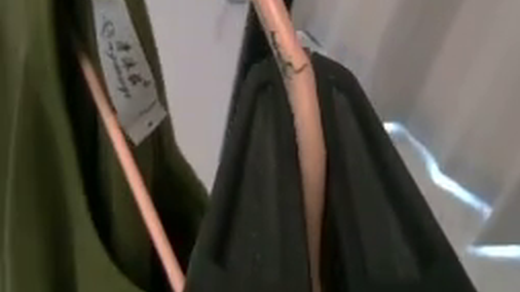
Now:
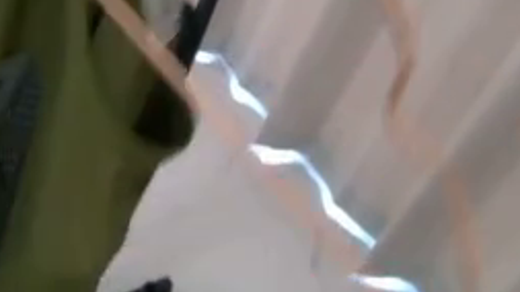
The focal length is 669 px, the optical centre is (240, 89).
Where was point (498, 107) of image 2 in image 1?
out of view
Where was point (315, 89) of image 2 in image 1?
[407, 56]
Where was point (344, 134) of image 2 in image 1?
[444, 99]
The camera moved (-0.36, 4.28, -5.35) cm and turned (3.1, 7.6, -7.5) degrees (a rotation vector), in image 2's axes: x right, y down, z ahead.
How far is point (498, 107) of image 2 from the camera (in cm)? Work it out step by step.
Same point in image 1: out of view, so can't triangulate
Depth by eye ~ 122.7 cm
